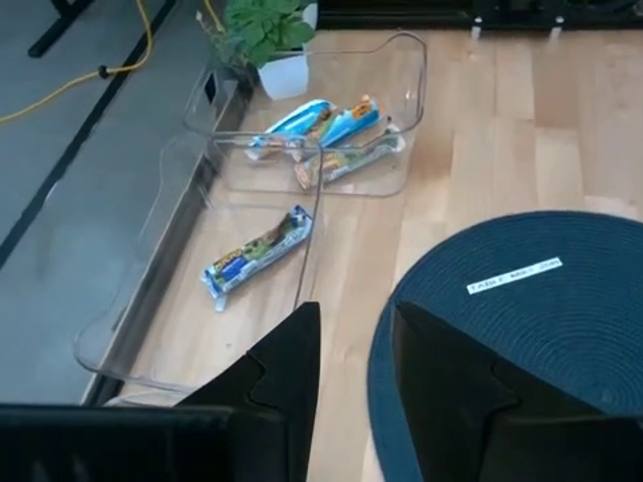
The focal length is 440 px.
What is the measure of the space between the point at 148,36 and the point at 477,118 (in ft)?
8.03

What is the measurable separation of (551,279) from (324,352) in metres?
0.23

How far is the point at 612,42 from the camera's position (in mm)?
617

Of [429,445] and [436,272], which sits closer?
[429,445]

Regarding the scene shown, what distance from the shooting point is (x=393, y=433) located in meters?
0.37

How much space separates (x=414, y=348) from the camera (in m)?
0.09

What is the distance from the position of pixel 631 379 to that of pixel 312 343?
15.92 inches

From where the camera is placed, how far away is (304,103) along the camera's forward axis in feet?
2.03

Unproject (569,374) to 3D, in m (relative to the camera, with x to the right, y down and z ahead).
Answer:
(0.215, 0.116, 0.382)

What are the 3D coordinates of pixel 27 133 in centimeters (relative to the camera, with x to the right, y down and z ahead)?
(-147.4, -54.0, 209.9)

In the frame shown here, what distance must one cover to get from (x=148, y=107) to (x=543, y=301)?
2.10 metres

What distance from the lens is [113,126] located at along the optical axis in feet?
6.69

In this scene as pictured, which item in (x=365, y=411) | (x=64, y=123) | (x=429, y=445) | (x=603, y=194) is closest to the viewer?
(x=429, y=445)

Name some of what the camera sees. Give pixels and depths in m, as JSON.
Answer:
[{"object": "thin white strip", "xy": [513, 273], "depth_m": 0.440}]

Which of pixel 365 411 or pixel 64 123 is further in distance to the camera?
pixel 64 123

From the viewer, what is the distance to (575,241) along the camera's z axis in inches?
17.80

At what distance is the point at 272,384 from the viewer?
6.4 cm

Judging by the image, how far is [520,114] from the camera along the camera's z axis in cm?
56.2
